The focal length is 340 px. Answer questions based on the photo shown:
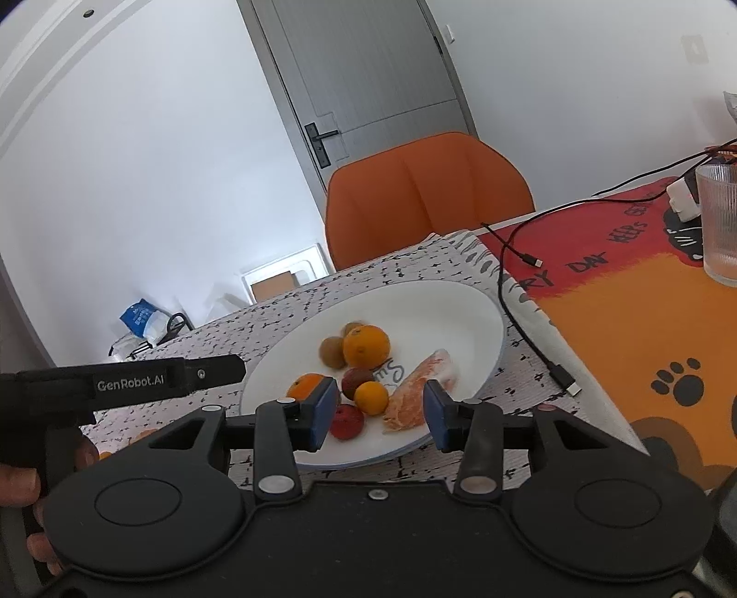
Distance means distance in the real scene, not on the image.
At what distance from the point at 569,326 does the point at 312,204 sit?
1565 millimetres

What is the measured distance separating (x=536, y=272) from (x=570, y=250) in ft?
0.212

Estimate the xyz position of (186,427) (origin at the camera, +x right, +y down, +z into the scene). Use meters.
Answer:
(-0.051, 0.032, 0.076)

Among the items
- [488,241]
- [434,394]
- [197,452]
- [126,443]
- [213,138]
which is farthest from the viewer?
[213,138]

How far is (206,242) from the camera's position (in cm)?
168.2

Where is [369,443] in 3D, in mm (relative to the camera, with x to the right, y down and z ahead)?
(-6, 89, 207)

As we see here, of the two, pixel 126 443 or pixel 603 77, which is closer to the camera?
pixel 126 443

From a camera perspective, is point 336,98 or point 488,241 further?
point 336,98

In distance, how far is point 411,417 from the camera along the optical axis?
0.660 ft

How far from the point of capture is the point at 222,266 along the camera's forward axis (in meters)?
1.744

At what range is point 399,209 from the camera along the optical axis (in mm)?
754

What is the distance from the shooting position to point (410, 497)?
54 mm

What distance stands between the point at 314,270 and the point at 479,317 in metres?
1.576

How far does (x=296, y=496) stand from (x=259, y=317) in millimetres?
472

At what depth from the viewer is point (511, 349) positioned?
0.788 feet

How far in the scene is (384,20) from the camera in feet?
4.142

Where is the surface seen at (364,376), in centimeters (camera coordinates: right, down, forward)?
(-1.0, 5.2, 24.3)

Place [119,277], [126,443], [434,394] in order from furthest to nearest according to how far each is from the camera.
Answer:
[119,277], [126,443], [434,394]

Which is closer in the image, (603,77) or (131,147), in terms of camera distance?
(603,77)

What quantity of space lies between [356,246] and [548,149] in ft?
2.580

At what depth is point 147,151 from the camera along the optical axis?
4.701ft

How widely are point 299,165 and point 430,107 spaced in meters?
0.705

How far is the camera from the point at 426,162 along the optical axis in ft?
2.483
